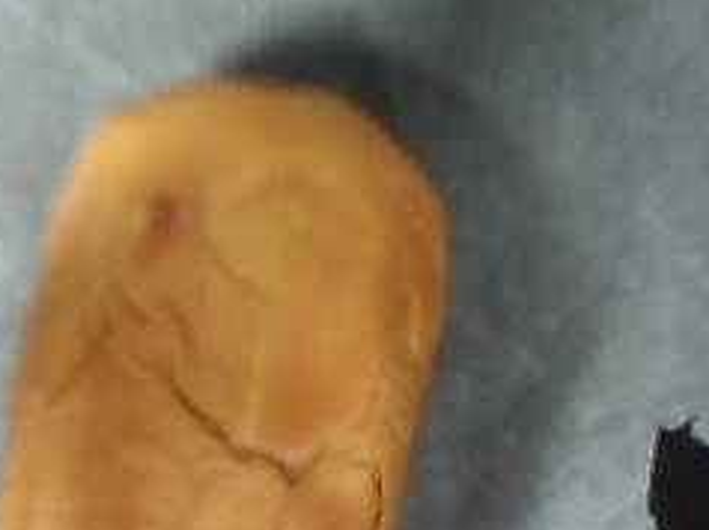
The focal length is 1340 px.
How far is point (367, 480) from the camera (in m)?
0.136
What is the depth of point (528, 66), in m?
0.171
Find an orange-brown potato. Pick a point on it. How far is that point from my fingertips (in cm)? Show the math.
Where the fingertips would meet: pixel (204, 482), depth ~ 12.3 cm
Orange-brown potato: pixel (233, 326), depth ~ 13.8 cm
Forward = object depth - fingertip depth = 13.8 - 12.3 = 1.5 cm
Right of the fingertips ~ 0.3 cm
Down from the fingertips ~ -1.3 cm
Total distance = sqrt(forward**2 + right**2 + down**2) = sqrt(1.5**2 + 0.3**2 + (-1.3)**2) = 2.0 cm
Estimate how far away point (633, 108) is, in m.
0.169
